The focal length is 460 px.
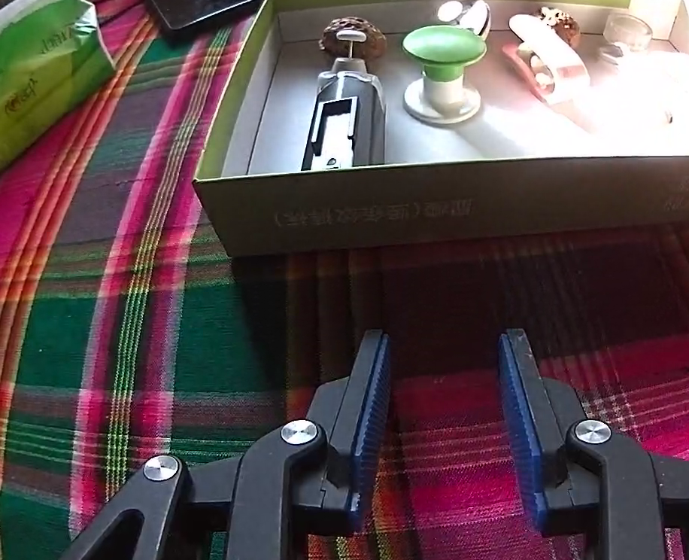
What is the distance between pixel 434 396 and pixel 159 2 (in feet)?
1.094

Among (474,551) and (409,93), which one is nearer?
(474,551)

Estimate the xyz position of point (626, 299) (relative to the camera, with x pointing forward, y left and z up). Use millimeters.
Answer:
(128, -89, -8)

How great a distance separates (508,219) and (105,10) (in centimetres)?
40.8

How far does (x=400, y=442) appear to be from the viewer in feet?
0.386

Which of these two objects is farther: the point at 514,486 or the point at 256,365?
the point at 256,365

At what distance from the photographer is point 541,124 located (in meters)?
0.173

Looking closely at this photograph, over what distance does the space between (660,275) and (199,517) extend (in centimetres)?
15.0

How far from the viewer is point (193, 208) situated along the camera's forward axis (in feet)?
0.568

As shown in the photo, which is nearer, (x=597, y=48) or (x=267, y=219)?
(x=267, y=219)

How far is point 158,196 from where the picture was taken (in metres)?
0.181

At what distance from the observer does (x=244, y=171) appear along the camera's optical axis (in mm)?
172

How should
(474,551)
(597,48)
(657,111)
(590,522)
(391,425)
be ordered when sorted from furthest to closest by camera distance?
(597,48) > (657,111) > (391,425) > (474,551) > (590,522)

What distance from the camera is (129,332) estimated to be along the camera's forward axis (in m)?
0.148

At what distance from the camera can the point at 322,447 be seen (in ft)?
0.272

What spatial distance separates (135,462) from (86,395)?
31mm

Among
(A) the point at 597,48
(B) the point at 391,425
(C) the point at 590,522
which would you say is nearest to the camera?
(C) the point at 590,522

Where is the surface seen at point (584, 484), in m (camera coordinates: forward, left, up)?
(0.066, -0.039, -0.037)

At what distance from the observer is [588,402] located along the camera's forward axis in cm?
11.4

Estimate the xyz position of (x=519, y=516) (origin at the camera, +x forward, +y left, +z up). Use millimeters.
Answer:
(102, -41, -62)

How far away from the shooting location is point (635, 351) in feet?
0.388

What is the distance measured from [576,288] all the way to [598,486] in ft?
0.270

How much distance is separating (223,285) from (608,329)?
0.124m
